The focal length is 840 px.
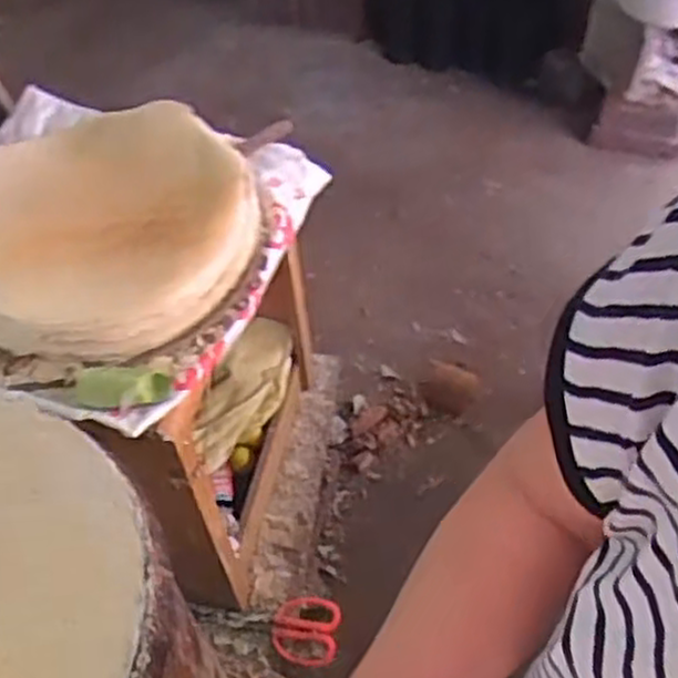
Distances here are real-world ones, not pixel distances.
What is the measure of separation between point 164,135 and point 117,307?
0.269 m

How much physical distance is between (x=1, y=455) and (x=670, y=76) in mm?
1820

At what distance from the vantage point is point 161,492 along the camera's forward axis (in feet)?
3.035

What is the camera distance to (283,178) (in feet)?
3.683

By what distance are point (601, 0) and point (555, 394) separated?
1809 millimetres

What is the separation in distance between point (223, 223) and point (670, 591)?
0.751 meters

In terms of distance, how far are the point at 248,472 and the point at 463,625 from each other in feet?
3.127

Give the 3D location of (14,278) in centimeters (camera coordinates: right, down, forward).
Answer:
(-36.0, -6.3, 94.0)

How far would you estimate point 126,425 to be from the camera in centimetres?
85.3

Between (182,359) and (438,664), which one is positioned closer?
(438,664)

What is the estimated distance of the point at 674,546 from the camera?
0.950 feet

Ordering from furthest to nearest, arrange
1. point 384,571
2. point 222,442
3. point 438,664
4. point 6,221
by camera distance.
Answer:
point 384,571 → point 222,442 → point 6,221 → point 438,664

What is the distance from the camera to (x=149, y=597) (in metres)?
0.550

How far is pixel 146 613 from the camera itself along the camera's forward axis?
0.543 meters

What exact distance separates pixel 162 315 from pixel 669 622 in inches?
28.73

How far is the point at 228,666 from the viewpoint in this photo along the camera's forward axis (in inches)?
38.88

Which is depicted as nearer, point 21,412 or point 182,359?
point 21,412

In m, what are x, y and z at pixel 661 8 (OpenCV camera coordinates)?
(0.680, -0.683, 1.915)

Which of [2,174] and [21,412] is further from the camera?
[2,174]

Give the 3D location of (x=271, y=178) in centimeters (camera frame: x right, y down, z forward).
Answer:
(-8.8, -19.9, 111.7)

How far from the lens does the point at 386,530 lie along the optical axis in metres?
1.514

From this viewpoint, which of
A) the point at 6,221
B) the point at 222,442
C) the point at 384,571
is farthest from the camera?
the point at 384,571

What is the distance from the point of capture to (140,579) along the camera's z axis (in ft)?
1.824
